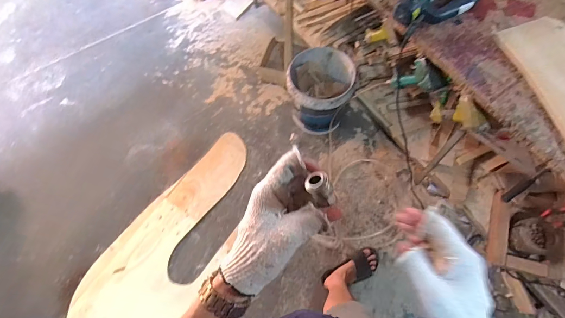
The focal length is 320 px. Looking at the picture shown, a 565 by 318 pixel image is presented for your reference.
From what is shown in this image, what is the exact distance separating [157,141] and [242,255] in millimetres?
1347

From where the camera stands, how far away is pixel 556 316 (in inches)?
42.04

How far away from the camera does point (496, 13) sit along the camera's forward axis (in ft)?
2.772

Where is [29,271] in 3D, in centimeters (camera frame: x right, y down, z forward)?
(-98.8, 43.9, 131.1)

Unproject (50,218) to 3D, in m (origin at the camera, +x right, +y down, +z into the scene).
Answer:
(-0.968, 0.246, 1.389)

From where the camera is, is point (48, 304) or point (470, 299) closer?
point (470, 299)

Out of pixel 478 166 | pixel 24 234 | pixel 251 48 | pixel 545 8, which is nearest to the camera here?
pixel 545 8

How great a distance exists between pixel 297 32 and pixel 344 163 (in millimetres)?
679

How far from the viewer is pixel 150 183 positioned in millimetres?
1493

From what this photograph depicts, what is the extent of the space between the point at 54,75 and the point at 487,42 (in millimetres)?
1844

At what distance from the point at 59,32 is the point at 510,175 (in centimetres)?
216.8

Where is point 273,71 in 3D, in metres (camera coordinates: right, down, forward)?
(-0.043, -0.449, 1.635)

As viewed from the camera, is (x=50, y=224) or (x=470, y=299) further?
(x=50, y=224)

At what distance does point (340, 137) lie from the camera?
59.66 inches

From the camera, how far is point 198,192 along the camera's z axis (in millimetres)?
1417

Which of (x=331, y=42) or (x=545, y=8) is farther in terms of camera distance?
(x=331, y=42)

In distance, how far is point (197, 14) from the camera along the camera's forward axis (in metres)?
1.767

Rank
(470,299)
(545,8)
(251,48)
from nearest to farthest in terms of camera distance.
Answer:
(470,299)
(545,8)
(251,48)

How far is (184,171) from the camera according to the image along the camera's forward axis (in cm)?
151.2

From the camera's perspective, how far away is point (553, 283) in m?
1.024

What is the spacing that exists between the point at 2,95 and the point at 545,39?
83.56 inches

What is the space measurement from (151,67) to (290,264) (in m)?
1.194

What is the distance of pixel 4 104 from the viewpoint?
1523mm
